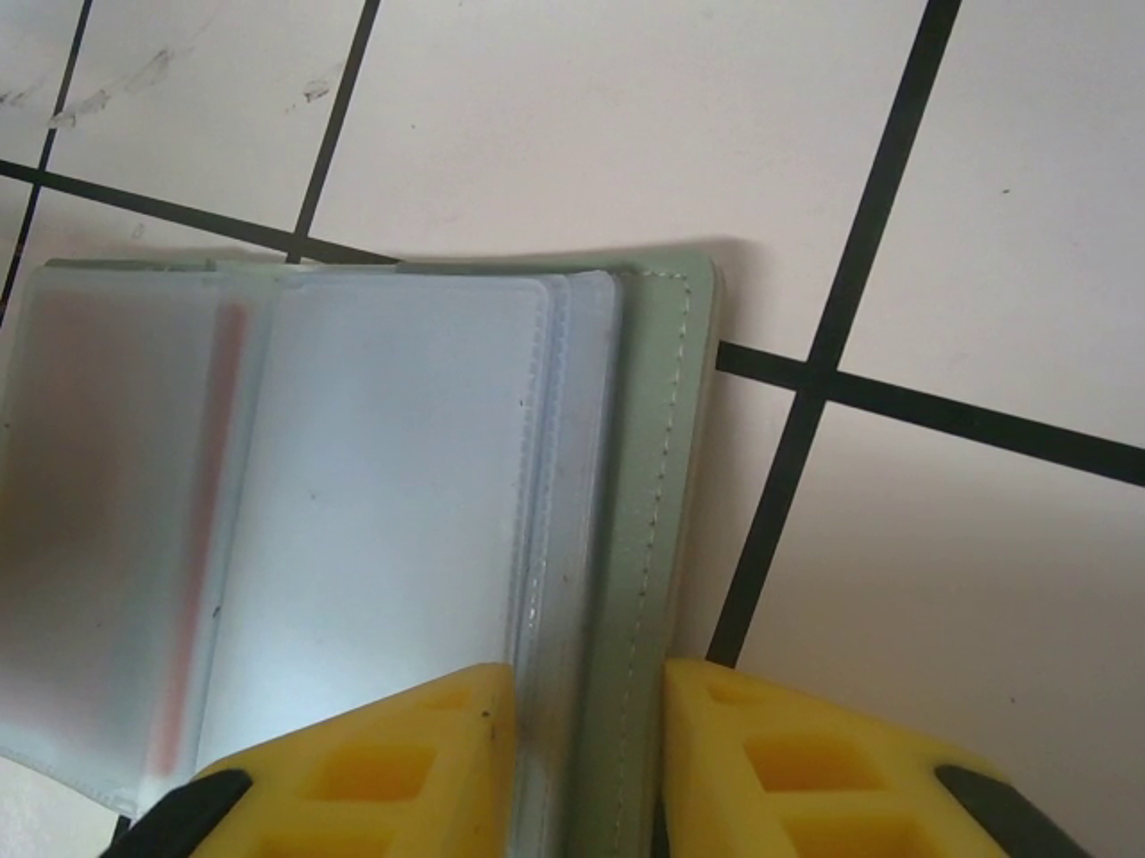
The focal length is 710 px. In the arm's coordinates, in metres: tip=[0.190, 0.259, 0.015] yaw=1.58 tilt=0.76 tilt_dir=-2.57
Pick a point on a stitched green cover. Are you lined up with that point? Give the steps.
Stitched green cover: at (653, 503)
Going straight down, the gripper lands at: (587, 697)
Offset right in the image ~ 0.010 m
Offset up in the image ~ 0.025 m
Image right, in the arm's axes = (cos(yaw), sin(yaw)) = (cos(1.58), sin(1.58)) = (-0.009, 1.000)
Image up, in the arm's axes = (-sin(yaw), cos(yaw)) = (-1.000, -0.009)
Move = offset right * image right + offset up * image up = 0.010 * (-0.009, 1.000) + 0.025 * (-1.000, -0.009) = (-0.025, 0.010) m
Target = tip + move = (0.190, 0.259) + (-0.025, 0.010) = (0.165, 0.269) m
Length of the move = sqrt((-0.025)**2 + 0.010**2) = 0.027 m
Lined up (within 0.02 m)? 0.027 >= 0.02, so no
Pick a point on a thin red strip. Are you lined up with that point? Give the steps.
Thin red strip: at (217, 449)
Going straight down, the gripper lands at: (587, 697)
Offset right in the image ~ -0.070 m
Offset up in the image ~ 0.038 m
Image right, in the arm's axes = (cos(yaw), sin(yaw)) = (cos(1.58), sin(1.58)) = (-0.009, 1.000)
Image up, in the arm's axes = (-sin(yaw), cos(yaw)) = (-1.000, -0.009)
Move = offset right * image right + offset up * image up = -0.070 * (-0.009, 1.000) + 0.038 * (-1.000, -0.009) = (-0.037, -0.070) m
Target = tip + move = (0.190, 0.259) + (-0.037, -0.070) = (0.153, 0.189) m
Length of the move = sqrt((-0.037)**2 + (-0.070)**2) = 0.079 m
Lined up (within 0.02 m)? 0.079 >= 0.02, so no
